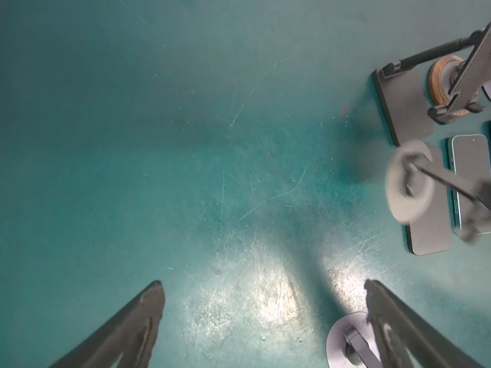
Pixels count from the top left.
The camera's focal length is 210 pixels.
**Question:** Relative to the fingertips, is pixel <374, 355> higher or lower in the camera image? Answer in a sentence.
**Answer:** Pixel <374, 355> is lower in the camera image.

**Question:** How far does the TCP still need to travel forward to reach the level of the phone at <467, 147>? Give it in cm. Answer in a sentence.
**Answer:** The axial distance from the jaws to the phone at <467, 147> is 24.9 cm.

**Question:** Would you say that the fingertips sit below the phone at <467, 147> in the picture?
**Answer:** Yes.

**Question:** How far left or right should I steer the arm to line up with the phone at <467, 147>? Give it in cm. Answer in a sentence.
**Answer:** In the left-right direction, the phone at <467, 147> is displaced from the claw by 32.7 cm right.

